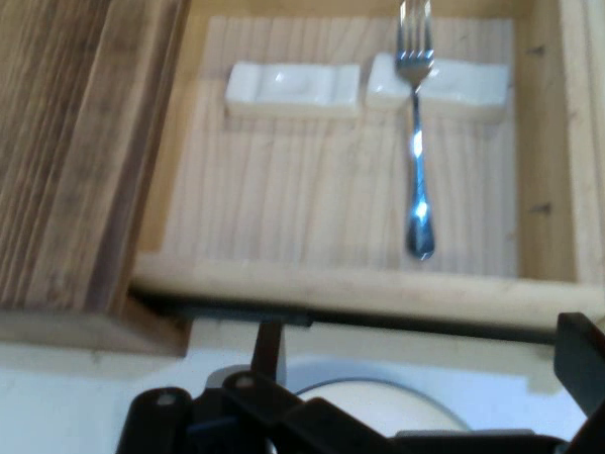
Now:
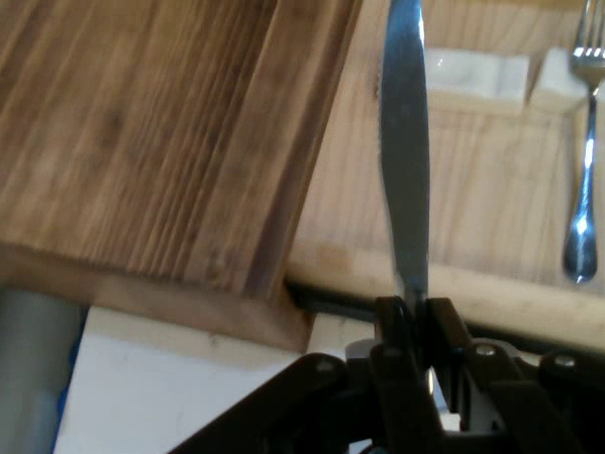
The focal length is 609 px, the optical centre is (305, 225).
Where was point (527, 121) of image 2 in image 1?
[365, 122]
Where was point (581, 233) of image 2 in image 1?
[418, 216]
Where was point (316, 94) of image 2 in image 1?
[143, 117]
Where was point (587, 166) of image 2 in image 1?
[417, 157]
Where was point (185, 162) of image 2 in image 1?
[21, 195]
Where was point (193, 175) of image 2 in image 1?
[29, 206]
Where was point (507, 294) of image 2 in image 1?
[329, 278]
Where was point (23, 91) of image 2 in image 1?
out of view
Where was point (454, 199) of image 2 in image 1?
[305, 201]
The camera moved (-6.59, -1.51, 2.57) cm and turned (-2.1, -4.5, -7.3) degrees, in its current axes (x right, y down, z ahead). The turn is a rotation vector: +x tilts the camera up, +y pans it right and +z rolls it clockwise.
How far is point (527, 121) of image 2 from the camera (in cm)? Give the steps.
Match in image 1: (365, 122)
Lens distortion: small
Corrected for the turn = (365, 122) rotated by (2.1, 4.5, 7.3) degrees = (429, 109)
Shift in x = 429 - 527 = -98 px
Pixels from centre = 429 - 305 = 124 px
Depth = (focal length · move right - pixels from centre · move ahead) / shift = (609 · (-6.59) - 124 · 2.57) / (-98) = (-4013.31 - 318.68) / (-98) = -4331.99 / (-98) = 44.2 cm
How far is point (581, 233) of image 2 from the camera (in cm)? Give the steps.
Match in image 1: (418, 216)
Lens distortion: small
Corrected for the turn = (418, 216) rotated by (2.1, 4.5, 7.3) degrees = (470, 211)
Shift in x = 470 - 581 = -111 px
Pixels from centre = 470 - 305 = 165 px
Depth = (focal length · move right - pixels from centre · move ahead) / shift = (609 · (-6.59) - 165 · 2.57) / (-111) = (-4013.31 - 424.05) / (-111) = -4437.36 / (-111) = 40.0 cm
